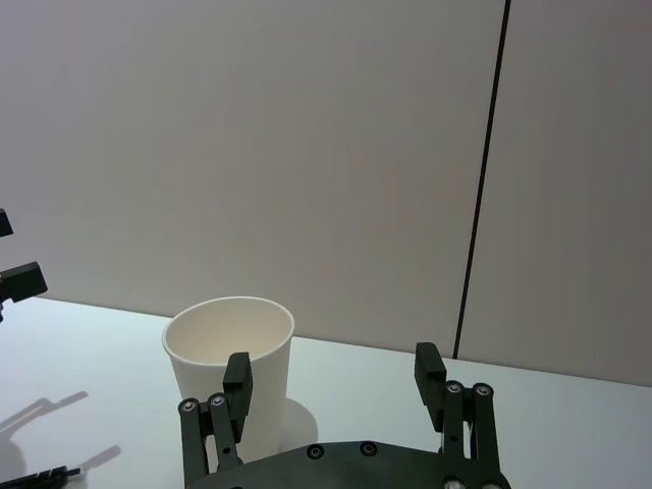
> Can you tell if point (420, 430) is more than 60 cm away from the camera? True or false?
false
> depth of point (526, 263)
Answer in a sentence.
Its depth is about 37.3 cm.
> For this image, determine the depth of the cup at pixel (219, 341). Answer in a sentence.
I'd estimate 30.7 cm.
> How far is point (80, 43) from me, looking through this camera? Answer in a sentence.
Its depth is about 40.8 cm.
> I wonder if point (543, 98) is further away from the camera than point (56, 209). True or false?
false
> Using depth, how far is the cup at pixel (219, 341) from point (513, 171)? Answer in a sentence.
They're about 28.6 cm apart.
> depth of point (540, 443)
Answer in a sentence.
It's roughly 32.5 cm from the lens.
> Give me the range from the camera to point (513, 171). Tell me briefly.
Close to 34.9 cm.
